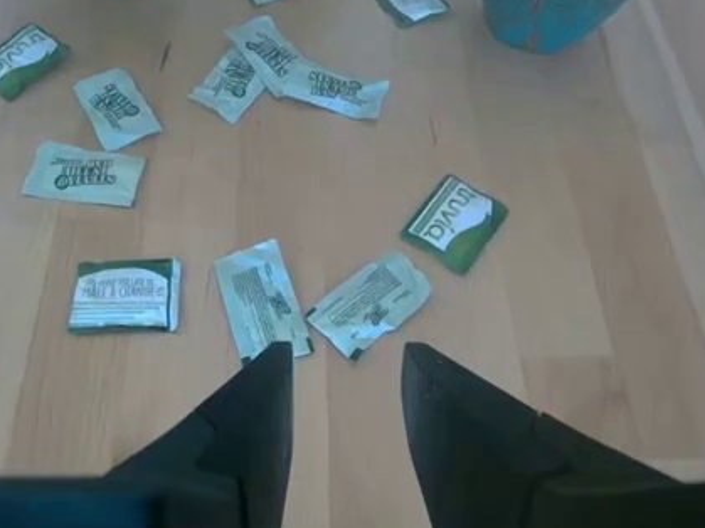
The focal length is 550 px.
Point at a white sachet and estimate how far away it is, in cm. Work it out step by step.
Position in the image: (120, 113)
Endpoints: (91, 121), (142, 94)
Size in pixels = sqrt((142 - 91)^2 + (121 - 94)^2) = 58 px
Actual size: about 3.4 cm
Distance = focal length * actual size / size in pixels = 550 * 3.4 / 58 = 32.2 cm
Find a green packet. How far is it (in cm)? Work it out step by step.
Position in the image: (460, 216)
Endpoints: (424, 202), (485, 243)
Size in pixels = sqrt((485 - 424)^2 + (243 - 202)^2) = 73 px
Actual size: about 4.0 cm
Distance = focal length * actual size / size in pixels = 550 * 4.0 / 73 = 30.1 cm
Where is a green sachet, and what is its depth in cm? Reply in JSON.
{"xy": [31, 54], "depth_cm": 33.9}
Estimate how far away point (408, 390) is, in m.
0.100
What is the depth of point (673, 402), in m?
0.255
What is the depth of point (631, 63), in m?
0.355
